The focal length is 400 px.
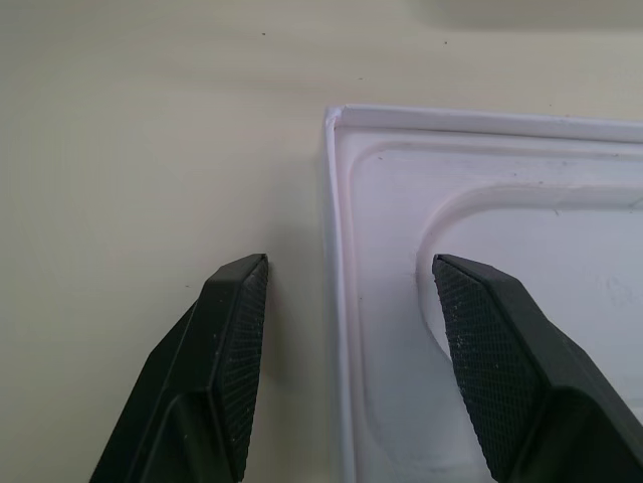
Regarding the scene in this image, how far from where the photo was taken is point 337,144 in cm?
11.5

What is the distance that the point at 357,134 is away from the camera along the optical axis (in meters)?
0.12

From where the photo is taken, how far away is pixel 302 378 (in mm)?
94

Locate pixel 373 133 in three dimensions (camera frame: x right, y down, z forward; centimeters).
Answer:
(1.7, -3.2, 11.7)

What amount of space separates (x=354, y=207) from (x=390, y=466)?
63 millimetres

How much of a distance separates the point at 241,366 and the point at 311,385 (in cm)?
2.9

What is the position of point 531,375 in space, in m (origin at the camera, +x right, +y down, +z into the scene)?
(0.033, 0.021, 0.060)

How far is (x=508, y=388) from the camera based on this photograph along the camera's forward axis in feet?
0.22

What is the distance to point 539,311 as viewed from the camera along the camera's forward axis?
0.223 ft

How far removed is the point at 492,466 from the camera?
0.233ft

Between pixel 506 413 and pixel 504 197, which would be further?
pixel 504 197

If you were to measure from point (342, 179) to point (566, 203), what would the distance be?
0.238ft

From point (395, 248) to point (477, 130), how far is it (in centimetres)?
4.8

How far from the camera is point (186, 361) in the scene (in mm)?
62

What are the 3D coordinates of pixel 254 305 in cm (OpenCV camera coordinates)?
(-1.2, 1.3, 8.0)

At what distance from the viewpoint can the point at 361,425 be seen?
0.09 m

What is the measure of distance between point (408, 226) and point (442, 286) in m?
0.03

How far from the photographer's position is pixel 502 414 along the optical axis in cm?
6.8

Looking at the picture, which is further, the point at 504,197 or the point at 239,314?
the point at 504,197

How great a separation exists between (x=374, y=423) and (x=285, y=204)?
6.1 cm

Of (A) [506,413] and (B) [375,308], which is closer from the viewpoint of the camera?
(A) [506,413]
